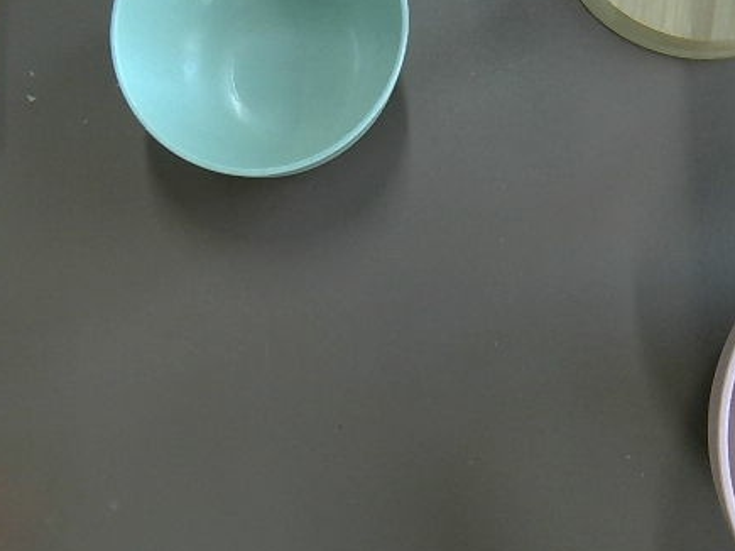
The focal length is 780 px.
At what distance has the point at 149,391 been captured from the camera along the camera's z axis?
0.402 meters

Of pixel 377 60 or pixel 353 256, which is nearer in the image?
pixel 377 60

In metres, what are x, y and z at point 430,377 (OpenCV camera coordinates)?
(0.031, 0.051, 0.384)

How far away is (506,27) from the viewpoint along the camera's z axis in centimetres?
39.6

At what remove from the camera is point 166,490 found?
0.396 meters

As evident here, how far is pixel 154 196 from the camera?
0.411 metres

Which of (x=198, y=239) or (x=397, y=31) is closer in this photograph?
(x=397, y=31)

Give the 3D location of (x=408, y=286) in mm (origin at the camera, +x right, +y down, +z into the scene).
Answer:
(20, 6, 390)

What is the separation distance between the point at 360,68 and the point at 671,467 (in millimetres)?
243

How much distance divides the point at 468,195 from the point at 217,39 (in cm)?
14.7

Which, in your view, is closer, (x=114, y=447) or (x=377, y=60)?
(x=377, y=60)

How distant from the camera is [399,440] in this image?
383mm

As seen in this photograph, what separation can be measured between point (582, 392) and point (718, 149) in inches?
5.32

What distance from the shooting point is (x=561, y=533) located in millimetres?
369

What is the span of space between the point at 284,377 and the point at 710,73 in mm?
257

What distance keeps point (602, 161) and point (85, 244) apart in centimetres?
26.7

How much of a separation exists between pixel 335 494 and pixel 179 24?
0.793 feet

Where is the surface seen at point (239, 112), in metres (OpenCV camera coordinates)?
(-0.064, -0.081, 0.397)

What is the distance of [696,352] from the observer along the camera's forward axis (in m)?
0.369

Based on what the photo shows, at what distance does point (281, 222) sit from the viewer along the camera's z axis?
1.316 feet

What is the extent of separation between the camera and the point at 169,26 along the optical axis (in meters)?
0.382
